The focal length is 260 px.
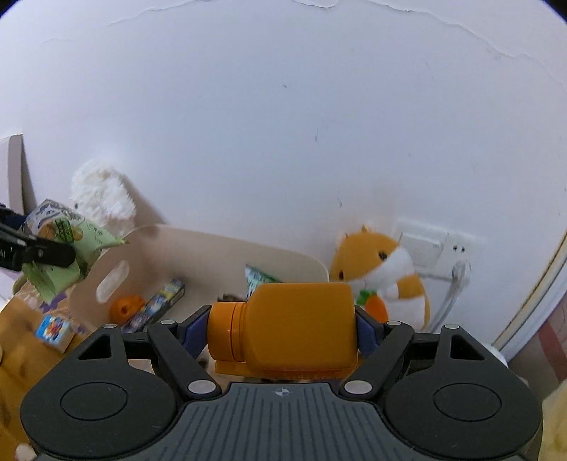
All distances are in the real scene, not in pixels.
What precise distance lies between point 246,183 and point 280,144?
75 mm

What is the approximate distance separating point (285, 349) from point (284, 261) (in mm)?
254

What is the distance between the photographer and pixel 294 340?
0.11 metres

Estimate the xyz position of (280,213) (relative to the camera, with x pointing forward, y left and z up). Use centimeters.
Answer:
(37.8, 0.0, 5.0)

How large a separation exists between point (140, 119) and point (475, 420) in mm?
440

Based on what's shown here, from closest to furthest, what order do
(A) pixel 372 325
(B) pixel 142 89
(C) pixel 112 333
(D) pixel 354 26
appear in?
(C) pixel 112 333 < (A) pixel 372 325 < (D) pixel 354 26 < (B) pixel 142 89

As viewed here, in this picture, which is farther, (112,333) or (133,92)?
(133,92)

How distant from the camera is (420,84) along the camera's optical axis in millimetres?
245

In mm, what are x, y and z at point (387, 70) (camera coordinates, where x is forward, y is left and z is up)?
(244, -128, 211)

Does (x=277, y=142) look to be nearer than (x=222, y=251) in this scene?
Yes

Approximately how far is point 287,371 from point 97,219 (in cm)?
35.6

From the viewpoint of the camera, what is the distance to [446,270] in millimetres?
377

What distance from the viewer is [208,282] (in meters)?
0.41

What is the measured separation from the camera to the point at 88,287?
0.28m

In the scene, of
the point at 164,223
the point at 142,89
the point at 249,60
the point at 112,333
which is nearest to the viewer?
the point at 112,333

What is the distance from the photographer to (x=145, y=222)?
424mm

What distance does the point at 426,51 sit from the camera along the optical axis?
0.713 ft

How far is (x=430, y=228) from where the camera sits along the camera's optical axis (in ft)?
1.14

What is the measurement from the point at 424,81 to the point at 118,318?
0.52 m

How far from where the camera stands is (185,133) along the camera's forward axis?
0.33m

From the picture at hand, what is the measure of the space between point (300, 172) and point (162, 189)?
0.22m

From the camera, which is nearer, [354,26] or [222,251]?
[354,26]

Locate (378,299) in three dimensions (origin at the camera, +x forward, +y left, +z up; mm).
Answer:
(311, -122, -64)
